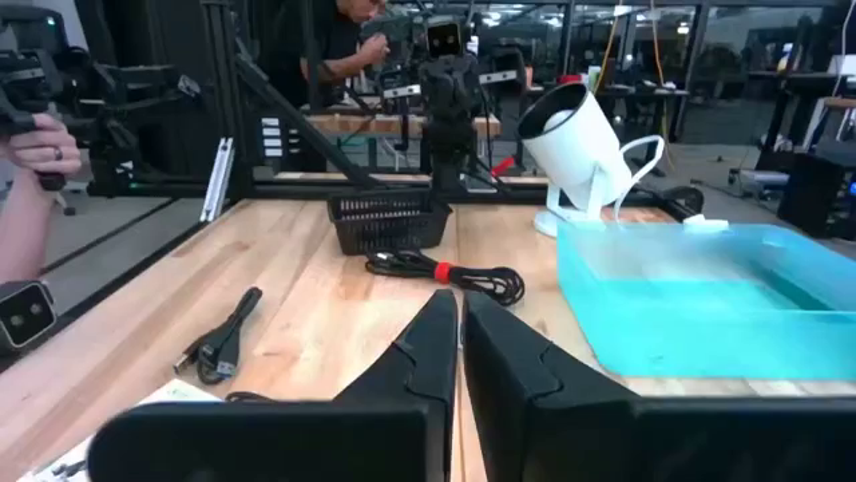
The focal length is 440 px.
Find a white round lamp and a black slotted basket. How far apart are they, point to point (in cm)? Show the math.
White round lamp: at (566, 131), depth ≈ 54.5 cm
Black slotted basket: at (391, 220), depth ≈ 55.9 cm
Offset across the image ≈ 24.6 cm
Depth offset = 55.9 - 54.5 = 1.4 cm
Distance = √(offset across the image² + depth offset²) = √(24.6² + 1.4²) = 24.6 cm
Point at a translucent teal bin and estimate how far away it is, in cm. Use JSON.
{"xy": [720, 326], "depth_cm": 32.5}
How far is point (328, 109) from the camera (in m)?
1.891
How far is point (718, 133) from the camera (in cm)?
426.6
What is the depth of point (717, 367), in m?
0.344
